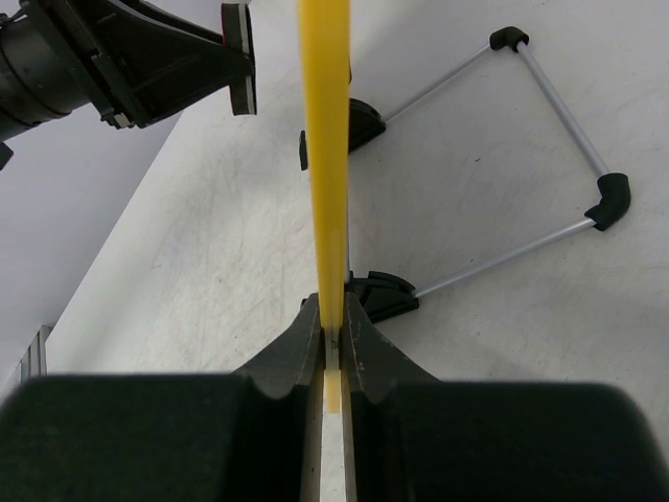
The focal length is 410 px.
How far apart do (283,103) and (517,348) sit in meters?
0.362

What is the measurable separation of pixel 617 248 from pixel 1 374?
36.33 inches

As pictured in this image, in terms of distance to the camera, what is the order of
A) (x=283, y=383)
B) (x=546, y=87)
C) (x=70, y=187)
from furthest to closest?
(x=70, y=187), (x=546, y=87), (x=283, y=383)

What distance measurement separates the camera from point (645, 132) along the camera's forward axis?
183 millimetres

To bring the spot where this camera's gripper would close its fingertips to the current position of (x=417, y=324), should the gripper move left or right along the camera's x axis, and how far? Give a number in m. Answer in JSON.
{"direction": "right", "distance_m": 0.045}

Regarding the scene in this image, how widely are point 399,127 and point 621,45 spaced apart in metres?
0.135

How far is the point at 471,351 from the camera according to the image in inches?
7.62

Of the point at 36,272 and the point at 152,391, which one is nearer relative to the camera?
the point at 152,391

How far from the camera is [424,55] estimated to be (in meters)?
0.312

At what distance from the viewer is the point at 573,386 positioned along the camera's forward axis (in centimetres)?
3.2

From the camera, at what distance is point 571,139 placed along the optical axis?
0.205m

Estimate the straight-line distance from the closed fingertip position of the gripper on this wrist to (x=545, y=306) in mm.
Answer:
100

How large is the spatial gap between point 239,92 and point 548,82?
7.90 inches

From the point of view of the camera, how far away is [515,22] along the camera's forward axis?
0.866 ft

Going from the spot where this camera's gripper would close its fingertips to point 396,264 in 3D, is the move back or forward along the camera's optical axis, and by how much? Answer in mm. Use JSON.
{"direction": "forward", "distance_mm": 96}

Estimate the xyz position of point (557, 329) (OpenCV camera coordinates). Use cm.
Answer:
(9.5, 3.1, 17.3)

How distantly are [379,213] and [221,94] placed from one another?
43.7 cm

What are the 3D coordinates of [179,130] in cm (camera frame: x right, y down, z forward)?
(-25.6, -20.7, 66.5)

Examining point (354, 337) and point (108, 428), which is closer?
point (108, 428)

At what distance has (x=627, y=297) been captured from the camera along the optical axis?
0.161 meters

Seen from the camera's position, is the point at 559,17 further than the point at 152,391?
Yes

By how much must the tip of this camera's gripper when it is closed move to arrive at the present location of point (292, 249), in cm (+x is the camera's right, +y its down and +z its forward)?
(-3.3, -2.3, 17.3)

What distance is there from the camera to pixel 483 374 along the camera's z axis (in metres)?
0.186

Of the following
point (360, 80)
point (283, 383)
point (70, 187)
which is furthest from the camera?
point (70, 187)

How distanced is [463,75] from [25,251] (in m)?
0.728

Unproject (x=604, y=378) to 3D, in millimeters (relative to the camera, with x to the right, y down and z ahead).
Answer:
(104, 47, 156)

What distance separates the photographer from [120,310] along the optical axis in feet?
1.675
